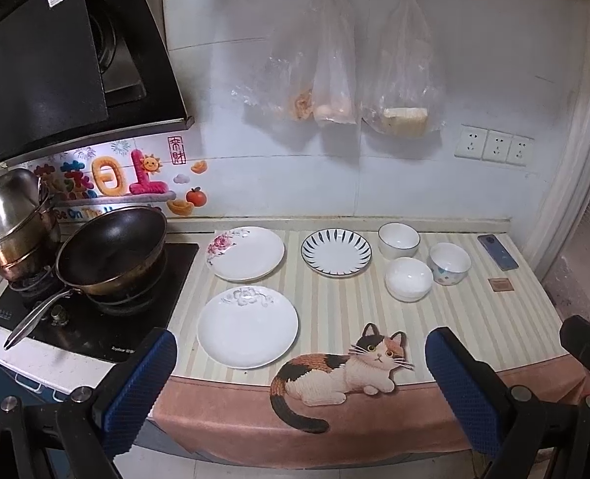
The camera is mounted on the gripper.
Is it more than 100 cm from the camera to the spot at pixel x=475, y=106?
no
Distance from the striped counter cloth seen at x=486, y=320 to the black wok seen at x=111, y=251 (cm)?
roughly 97.6 cm
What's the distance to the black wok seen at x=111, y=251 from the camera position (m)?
roughly 0.718 m
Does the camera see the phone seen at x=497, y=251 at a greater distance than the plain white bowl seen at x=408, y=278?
yes
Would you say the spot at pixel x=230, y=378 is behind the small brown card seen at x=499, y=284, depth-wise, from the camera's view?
no
